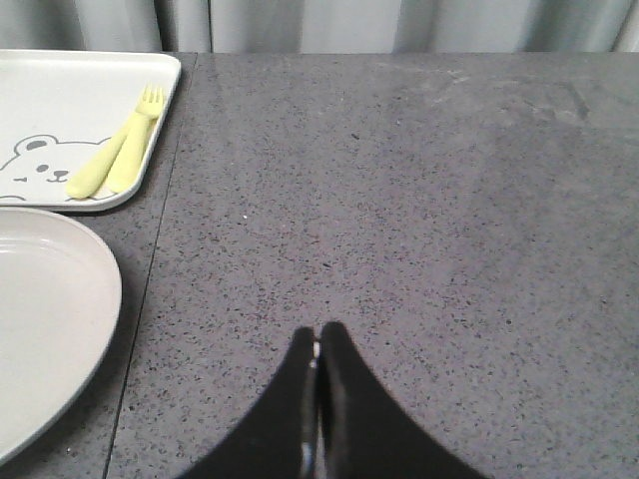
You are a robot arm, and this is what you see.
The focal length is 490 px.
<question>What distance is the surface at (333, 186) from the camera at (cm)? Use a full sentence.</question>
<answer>Along the camera's viewing axis, the surface at (333, 186) is 42.7 centimeters out.</answer>
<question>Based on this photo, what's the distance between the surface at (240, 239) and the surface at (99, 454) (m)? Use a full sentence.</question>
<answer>The direct distance between the surface at (240, 239) and the surface at (99, 454) works out to 0.169 meters.</answer>
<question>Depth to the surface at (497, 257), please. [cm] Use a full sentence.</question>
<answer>The surface at (497, 257) appears at a camera distance of 37.3 centimeters.</answer>
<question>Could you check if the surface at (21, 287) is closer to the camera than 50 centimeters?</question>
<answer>yes</answer>
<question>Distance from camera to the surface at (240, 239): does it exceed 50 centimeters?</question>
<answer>no</answer>
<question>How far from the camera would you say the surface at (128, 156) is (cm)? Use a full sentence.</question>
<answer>The surface at (128, 156) sits 42.0 centimeters from the camera.</answer>
